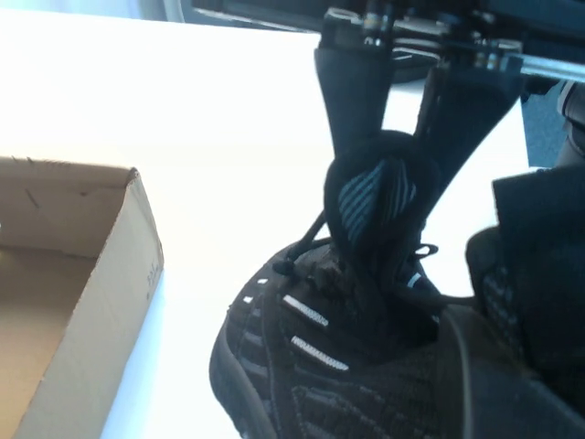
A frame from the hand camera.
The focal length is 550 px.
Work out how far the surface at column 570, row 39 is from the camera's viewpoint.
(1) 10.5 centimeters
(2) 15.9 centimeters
2
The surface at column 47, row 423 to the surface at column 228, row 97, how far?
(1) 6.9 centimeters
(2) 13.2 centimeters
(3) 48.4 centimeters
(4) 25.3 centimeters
3
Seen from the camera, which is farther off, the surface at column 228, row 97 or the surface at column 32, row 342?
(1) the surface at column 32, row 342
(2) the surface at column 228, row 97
2
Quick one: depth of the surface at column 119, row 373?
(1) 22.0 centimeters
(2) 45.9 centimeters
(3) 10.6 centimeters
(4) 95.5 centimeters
2
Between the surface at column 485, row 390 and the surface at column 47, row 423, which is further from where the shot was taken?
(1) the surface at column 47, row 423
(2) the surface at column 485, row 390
1
